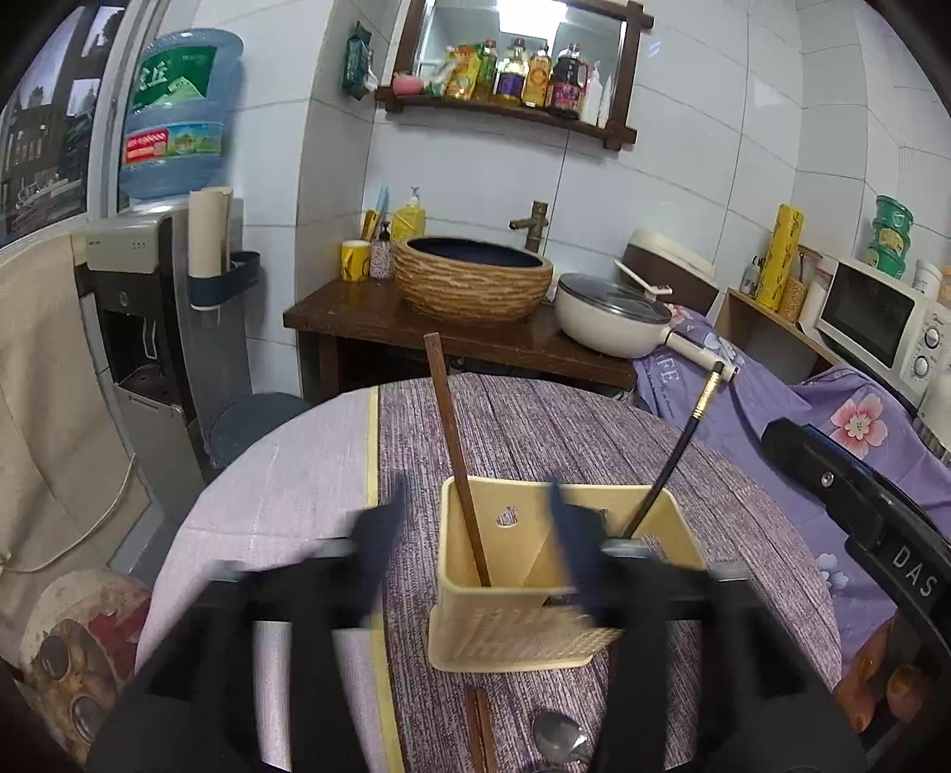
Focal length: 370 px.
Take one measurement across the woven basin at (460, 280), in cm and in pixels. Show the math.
Real size ~ 34.2 cm
Opposite edges: (394, 269), (545, 293)
Size in the image = sqrt((545 - 394)**2 + (293 - 269)**2) = 153 px
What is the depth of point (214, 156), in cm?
53.2
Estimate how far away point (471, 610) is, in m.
0.147
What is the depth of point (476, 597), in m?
0.139
